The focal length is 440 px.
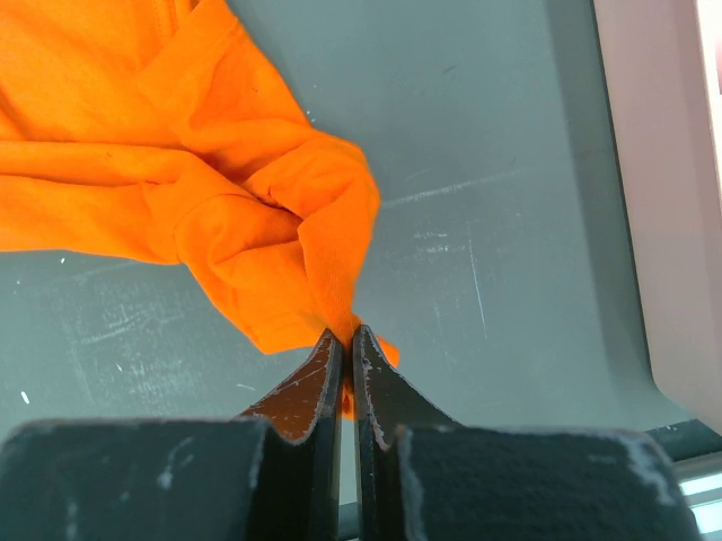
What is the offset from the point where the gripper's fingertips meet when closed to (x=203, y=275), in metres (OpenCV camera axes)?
(-0.076, -0.020, 0.074)

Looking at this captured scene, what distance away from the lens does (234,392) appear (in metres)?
0.274

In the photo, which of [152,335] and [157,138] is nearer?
[157,138]

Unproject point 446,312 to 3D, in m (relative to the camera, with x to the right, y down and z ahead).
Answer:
(0.052, 0.024, 0.271)

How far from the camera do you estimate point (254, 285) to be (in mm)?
213

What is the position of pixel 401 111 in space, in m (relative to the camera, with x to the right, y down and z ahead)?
(0.023, -0.094, 0.255)

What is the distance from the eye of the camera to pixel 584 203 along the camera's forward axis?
0.264m

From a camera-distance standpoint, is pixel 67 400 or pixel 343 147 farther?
pixel 67 400

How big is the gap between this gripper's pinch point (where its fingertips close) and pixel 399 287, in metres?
0.123

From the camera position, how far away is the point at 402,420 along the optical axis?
2.94 inches

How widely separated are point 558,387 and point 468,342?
66 millimetres

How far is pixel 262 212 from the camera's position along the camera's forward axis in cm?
22.1

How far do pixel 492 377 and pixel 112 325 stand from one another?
0.236 meters

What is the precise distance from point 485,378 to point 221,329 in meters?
0.166

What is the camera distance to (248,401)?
27.5cm

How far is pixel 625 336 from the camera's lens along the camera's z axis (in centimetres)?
27.5

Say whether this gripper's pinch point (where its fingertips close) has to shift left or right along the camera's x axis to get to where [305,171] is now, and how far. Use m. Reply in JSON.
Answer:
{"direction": "left", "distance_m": 0.025}

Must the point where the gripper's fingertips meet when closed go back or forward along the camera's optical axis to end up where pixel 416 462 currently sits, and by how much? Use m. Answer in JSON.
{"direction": "back", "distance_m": 0.116}

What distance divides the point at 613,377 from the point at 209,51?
0.988ft

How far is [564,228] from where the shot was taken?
0.870ft

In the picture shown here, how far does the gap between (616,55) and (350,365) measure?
0.761 ft

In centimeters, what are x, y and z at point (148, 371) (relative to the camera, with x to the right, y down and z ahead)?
(-13.1, 6.0, 27.1)

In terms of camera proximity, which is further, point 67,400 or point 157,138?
point 67,400

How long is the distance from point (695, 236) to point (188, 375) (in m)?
0.282

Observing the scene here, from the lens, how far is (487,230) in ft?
0.868
